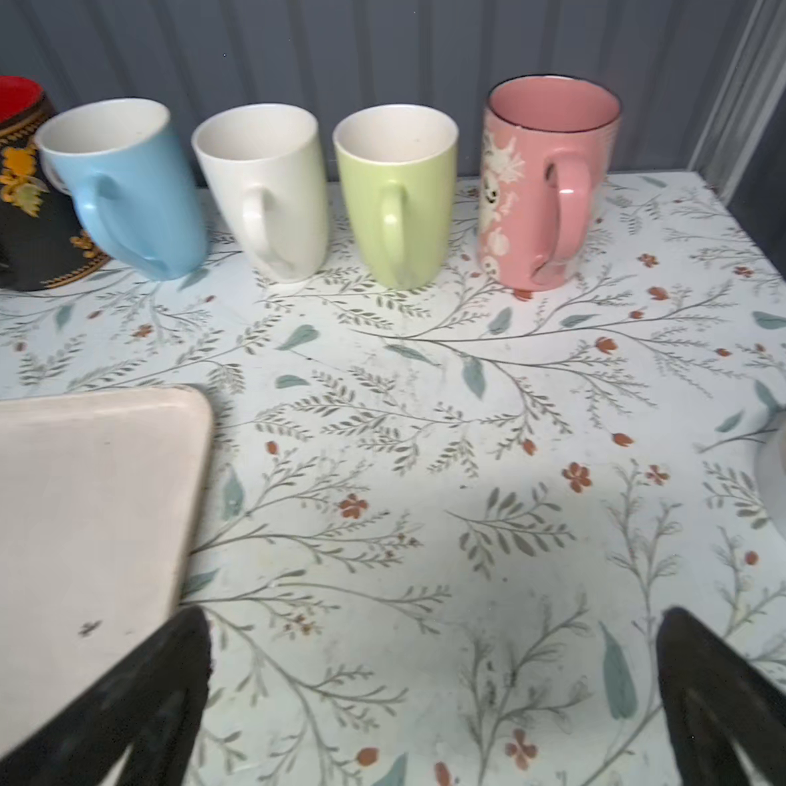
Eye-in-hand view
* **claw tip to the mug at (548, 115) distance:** 12.9 in
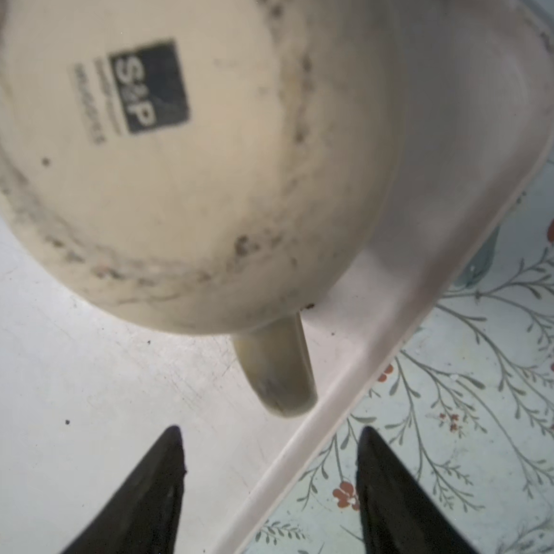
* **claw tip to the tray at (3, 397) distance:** 6.1 in
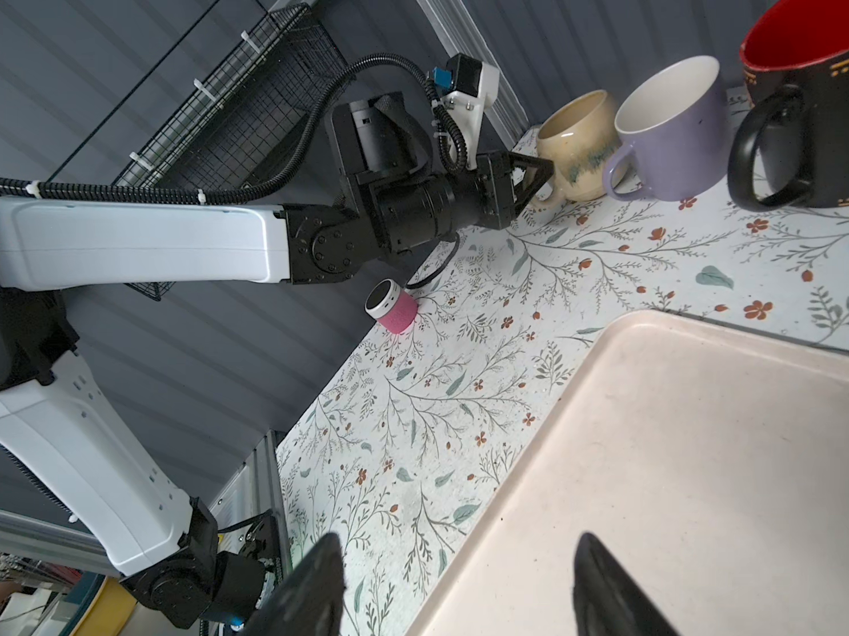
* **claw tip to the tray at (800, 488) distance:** 8.6 in
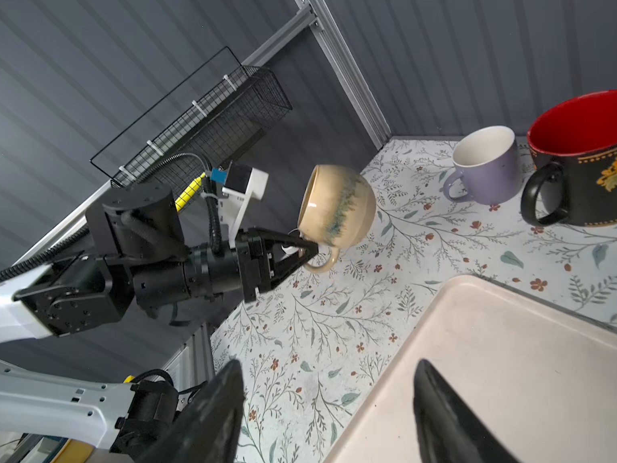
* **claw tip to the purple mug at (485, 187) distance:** 15.8 in
